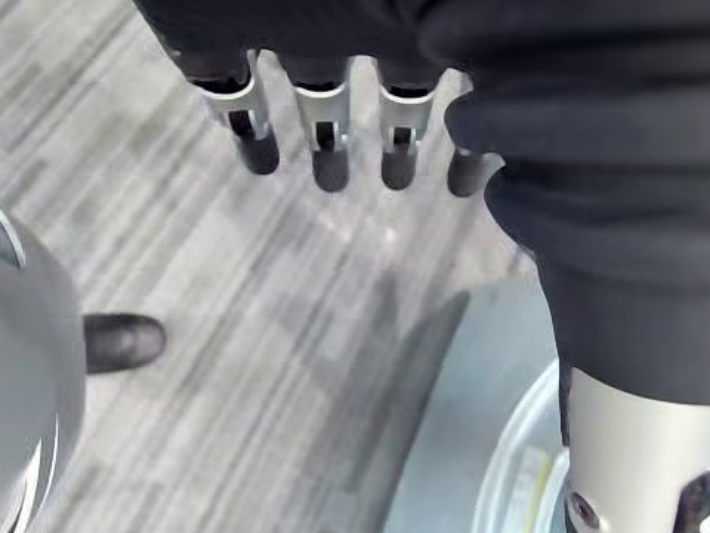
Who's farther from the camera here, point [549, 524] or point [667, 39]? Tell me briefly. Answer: Between point [549, 524] and point [667, 39], the object deeper in the scene is point [549, 524].
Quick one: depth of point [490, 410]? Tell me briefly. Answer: Along the camera's viewing axis, point [490, 410] is 53.9 centimeters out.
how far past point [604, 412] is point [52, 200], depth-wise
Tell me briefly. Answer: The difference in camera distance, point [52, 200] minus point [604, 412], is 45.2 centimeters.
